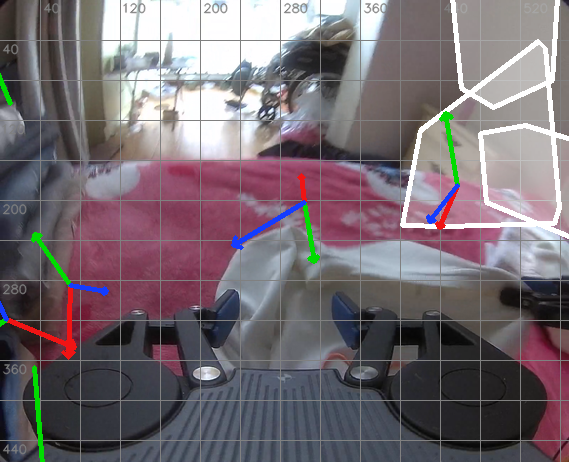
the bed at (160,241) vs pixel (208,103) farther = pixel (208,103)
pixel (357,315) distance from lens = 0.10 m
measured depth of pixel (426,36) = 1.02 m
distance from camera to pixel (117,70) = 1.19 m
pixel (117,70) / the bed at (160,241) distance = 1.63 m
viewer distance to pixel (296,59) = 1.52 m
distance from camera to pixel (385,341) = 0.08 m
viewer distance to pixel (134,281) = 0.27 m
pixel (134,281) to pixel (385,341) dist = 0.29 m
